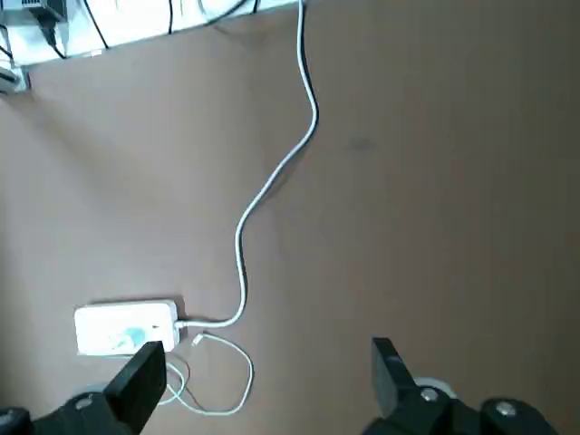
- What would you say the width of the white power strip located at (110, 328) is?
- It's about 9.3 centimetres across.
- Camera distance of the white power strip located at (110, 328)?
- Roughly 63.0 centimetres from the viewpoint.
